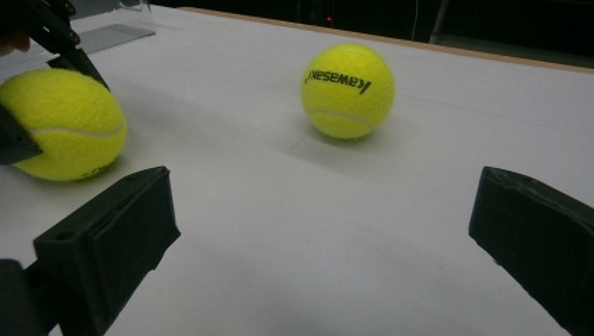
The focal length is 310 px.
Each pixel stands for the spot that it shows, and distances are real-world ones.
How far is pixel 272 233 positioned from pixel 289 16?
164.7 cm

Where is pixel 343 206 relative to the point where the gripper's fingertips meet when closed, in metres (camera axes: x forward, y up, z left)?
(0.066, -0.016, -0.019)

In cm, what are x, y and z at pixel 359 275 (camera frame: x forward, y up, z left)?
(14.4, -5.1, -3.0)

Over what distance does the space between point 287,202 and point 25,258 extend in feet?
0.430

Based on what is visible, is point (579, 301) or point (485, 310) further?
point (485, 310)

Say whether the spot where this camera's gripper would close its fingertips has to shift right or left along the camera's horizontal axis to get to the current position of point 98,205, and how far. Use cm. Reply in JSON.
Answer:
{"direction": "left", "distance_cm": 5.1}

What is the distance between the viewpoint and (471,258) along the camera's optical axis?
0.152 m

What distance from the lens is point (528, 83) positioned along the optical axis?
1.047 feet

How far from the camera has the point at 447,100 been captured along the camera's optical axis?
28.7 cm

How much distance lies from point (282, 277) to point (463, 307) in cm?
8.1

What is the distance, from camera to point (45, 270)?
0.054 meters

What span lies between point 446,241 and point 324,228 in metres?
0.064

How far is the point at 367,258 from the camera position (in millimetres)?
151

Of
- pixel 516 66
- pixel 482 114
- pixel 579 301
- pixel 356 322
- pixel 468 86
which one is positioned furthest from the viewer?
pixel 516 66

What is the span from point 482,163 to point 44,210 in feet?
0.918

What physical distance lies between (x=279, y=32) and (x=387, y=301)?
415mm

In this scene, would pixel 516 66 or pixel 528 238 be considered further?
pixel 516 66

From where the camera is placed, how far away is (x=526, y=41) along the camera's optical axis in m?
1.286

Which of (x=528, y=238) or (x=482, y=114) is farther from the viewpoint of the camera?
(x=482, y=114)

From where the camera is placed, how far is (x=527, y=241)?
0.073 m

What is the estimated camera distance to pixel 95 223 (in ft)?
0.191

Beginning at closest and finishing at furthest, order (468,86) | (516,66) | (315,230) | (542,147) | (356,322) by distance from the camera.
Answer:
1. (356,322)
2. (315,230)
3. (542,147)
4. (468,86)
5. (516,66)

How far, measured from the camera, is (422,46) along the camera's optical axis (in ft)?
1.395

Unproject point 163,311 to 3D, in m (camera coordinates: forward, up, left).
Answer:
(0.130, -0.062, 0.057)

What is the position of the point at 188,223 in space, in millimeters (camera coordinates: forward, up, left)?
(167, -31, 59)

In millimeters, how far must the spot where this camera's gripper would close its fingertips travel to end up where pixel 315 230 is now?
59

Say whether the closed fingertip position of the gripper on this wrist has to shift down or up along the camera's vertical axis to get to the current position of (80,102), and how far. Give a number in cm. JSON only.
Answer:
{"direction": "up", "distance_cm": 4.2}
